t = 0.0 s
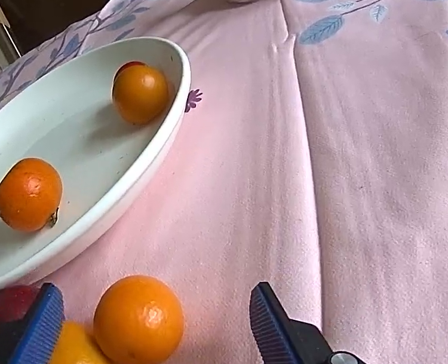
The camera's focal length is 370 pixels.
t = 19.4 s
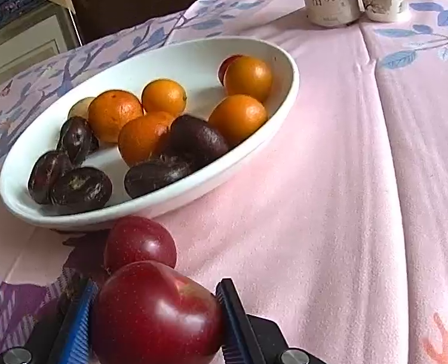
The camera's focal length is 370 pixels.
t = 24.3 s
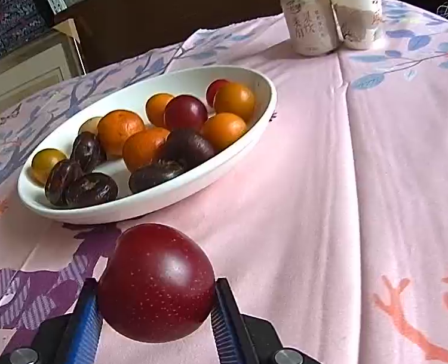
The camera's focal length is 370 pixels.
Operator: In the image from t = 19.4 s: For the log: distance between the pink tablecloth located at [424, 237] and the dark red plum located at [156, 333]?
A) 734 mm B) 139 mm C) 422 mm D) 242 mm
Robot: B)
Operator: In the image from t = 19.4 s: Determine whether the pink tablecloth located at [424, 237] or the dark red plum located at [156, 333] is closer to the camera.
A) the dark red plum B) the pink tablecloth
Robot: A)
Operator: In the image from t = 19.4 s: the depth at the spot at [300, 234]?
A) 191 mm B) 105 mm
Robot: A)
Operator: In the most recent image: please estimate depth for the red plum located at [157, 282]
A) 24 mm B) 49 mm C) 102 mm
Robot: C)
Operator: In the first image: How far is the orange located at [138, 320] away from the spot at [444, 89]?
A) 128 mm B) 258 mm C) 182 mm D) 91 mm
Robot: C)
